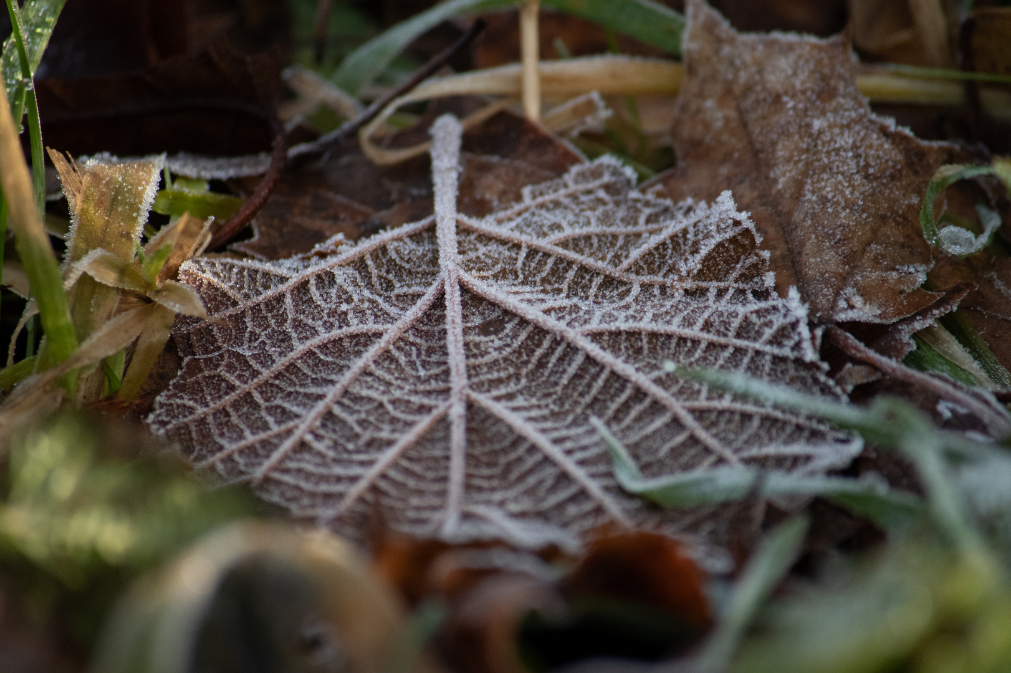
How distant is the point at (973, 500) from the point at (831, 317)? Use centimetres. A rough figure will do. 3 cm
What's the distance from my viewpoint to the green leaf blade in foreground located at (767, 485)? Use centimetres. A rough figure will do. 8 cm
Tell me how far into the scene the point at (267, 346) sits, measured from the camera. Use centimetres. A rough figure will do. 10 cm
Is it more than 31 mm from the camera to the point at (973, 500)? Yes
